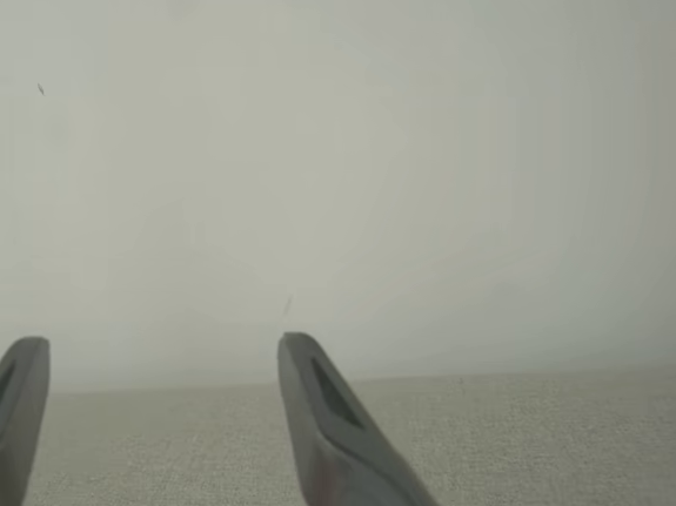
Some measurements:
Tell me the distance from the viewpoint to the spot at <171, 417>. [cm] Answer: Around 41.2 centimetres.
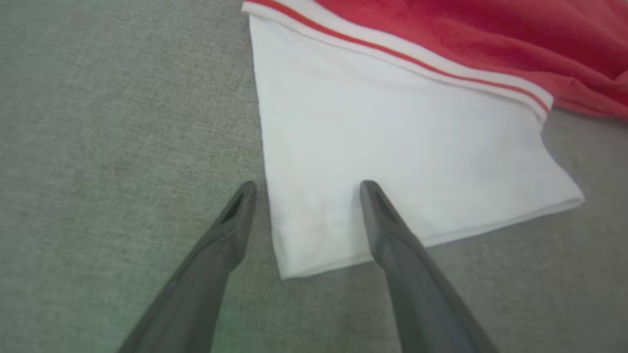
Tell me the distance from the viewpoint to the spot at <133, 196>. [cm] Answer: Around 9.2 centimetres.
